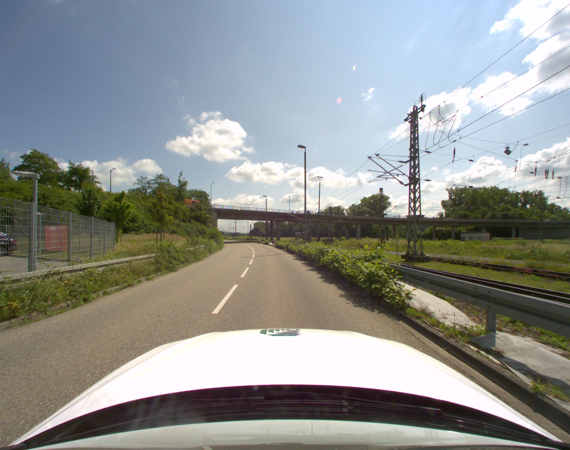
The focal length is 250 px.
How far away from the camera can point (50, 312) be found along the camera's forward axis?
188 inches

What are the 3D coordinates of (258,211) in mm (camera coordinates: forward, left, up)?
(62130, 6900, 3372)

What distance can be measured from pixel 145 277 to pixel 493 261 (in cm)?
2179

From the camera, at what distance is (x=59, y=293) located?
208 inches

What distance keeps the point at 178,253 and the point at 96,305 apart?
7.53 metres

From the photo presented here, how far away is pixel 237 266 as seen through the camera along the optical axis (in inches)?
503

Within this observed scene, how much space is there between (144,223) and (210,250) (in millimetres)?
19127

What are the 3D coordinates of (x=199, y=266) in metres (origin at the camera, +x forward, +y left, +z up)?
(12.95, 4.61, -2.22)

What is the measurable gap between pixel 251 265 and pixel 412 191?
12616mm

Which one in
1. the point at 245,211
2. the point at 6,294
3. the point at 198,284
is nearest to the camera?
the point at 6,294

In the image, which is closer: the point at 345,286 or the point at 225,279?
the point at 345,286

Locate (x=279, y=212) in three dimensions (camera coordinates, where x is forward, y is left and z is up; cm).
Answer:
(6606, 155, 322)

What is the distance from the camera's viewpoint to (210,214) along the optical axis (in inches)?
2026

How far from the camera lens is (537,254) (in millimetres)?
19415

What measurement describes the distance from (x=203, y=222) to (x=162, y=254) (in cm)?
3908

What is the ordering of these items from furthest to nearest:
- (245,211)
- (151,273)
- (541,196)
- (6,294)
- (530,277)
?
1. (245,211)
2. (541,196)
3. (530,277)
4. (151,273)
5. (6,294)

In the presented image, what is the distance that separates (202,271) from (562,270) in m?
18.3

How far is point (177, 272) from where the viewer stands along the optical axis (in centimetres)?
1082

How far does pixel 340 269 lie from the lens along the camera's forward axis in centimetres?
813

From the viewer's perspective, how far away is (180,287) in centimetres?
738

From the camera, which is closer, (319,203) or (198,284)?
(198,284)

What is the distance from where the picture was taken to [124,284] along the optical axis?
7482 millimetres

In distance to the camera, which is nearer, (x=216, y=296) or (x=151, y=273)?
(x=216, y=296)
